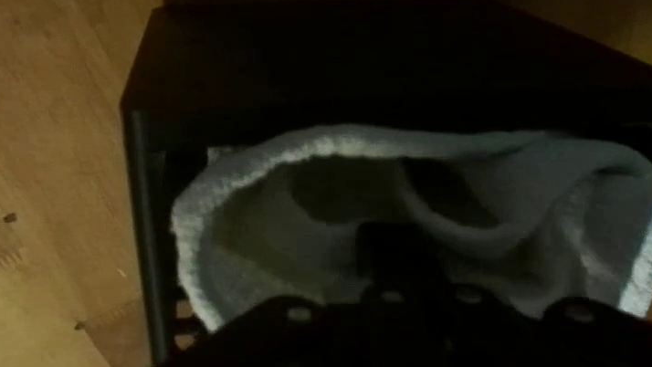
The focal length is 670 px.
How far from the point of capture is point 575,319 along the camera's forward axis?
0.404 feet

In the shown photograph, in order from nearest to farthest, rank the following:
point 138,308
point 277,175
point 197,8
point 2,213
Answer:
point 277,175 < point 197,8 < point 2,213 < point 138,308

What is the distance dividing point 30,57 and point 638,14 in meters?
0.262

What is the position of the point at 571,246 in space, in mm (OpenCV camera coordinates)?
(55, 14, 158)

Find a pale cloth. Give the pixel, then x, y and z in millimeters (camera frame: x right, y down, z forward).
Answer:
(268, 231), at (-14, 12, 163)

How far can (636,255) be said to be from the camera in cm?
15.1

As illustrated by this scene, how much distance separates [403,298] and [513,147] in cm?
5.5

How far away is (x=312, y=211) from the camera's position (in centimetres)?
16.9

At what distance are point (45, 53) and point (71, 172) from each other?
0.054 m

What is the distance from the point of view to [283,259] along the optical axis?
16.3 cm

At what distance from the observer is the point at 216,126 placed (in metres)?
0.150

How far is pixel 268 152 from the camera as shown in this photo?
0.145 m

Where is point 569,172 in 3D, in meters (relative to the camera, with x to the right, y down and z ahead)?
(0.055, -0.003, 0.159)

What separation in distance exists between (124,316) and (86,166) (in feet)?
0.265

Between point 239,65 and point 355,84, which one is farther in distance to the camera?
point 239,65

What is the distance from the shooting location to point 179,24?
23.7cm

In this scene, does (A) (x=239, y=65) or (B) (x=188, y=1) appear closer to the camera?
(A) (x=239, y=65)

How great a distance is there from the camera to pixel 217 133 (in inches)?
5.92
